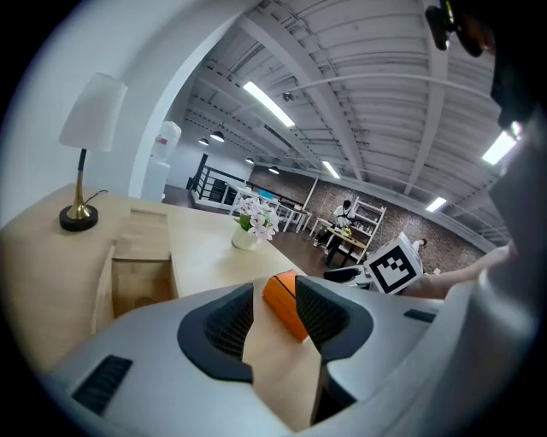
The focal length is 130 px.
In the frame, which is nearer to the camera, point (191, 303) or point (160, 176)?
point (191, 303)

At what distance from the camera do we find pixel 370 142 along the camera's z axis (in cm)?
224.9

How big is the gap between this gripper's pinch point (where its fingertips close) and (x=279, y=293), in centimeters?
21.2

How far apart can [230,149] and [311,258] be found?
4.785 meters

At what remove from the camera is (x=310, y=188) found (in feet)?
15.619

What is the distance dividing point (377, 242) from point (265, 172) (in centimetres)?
488.7

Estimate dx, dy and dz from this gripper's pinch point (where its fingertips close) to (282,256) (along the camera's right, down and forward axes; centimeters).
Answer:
(2.7, 12.6, 47.2)

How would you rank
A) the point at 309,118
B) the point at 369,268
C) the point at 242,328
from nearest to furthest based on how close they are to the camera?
the point at 242,328
the point at 369,268
the point at 309,118

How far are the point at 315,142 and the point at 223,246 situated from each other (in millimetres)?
3996

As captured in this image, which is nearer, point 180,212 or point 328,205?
point 180,212

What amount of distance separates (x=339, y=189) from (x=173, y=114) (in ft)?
18.659

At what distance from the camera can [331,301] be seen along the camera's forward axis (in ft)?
0.226

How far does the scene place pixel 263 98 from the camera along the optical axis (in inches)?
61.65

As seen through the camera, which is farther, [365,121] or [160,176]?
[365,121]

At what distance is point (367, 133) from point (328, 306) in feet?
10.833

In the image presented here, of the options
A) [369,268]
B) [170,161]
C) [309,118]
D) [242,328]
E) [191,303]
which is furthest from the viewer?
[170,161]

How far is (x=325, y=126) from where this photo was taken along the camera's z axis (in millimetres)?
2511

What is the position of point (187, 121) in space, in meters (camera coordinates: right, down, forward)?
(-3.282, -3.640, 3.622)

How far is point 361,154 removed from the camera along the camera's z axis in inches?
114.01

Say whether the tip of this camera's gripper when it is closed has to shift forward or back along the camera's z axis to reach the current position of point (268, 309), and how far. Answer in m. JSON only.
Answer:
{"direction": "forward", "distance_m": 0.165}

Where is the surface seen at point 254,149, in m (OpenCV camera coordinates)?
(-0.836, -2.777, 4.838)

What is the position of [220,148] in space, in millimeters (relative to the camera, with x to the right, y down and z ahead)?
(-2090, -2688, 4439)

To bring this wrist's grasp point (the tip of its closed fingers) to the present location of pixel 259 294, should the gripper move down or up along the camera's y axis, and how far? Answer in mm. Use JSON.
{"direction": "down", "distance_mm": 150}

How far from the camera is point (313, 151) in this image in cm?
400.1

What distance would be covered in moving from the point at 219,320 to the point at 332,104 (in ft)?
8.770

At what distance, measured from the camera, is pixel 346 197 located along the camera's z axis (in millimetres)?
4226

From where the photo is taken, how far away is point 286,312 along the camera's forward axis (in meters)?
0.255
